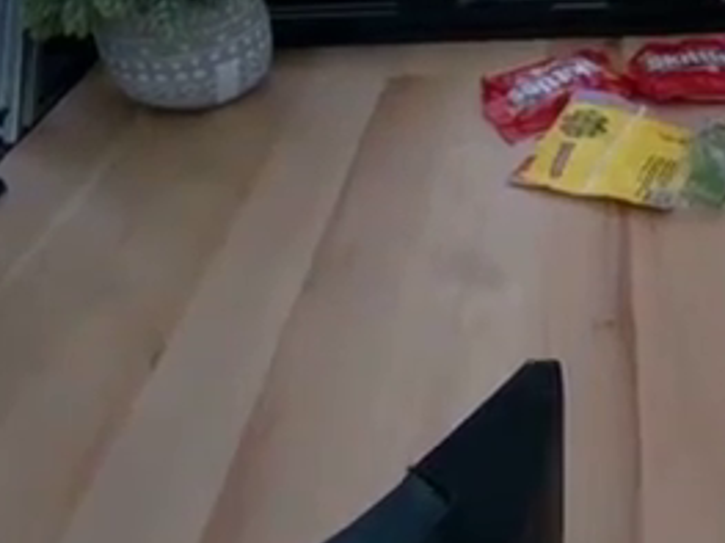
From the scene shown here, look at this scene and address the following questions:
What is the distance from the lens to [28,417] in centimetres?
35.7

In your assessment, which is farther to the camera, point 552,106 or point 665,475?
point 552,106

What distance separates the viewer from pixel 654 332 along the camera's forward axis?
32.7cm

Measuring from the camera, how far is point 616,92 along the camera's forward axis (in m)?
0.459

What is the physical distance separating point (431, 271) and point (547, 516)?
298mm

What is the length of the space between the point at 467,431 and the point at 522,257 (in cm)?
30.0

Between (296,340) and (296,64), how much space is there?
0.250m

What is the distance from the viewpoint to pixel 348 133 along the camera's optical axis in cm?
48.6

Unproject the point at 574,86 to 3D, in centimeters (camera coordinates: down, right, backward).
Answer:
(-9.8, 11.3, -46.1)

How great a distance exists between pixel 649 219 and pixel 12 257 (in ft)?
0.950

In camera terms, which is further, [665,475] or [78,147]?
[78,147]

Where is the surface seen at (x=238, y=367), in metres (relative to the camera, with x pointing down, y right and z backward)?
(0.036, -0.045, -0.357)

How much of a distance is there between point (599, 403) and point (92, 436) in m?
0.180

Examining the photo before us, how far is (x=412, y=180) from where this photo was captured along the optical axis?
1.440 ft

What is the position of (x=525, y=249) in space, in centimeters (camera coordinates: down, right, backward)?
(-0.9, 7.1, -38.1)

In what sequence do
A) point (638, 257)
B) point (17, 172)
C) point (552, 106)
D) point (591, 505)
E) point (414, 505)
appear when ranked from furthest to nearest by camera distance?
point (17, 172) > point (552, 106) > point (638, 257) > point (591, 505) > point (414, 505)

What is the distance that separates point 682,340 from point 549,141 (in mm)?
142

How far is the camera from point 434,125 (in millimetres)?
477

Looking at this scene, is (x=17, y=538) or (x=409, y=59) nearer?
(x=17, y=538)

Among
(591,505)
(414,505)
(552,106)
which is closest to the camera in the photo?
(414,505)

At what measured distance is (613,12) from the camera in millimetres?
520

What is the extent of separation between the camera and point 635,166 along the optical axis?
1.306 ft

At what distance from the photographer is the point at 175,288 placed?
15.90 inches
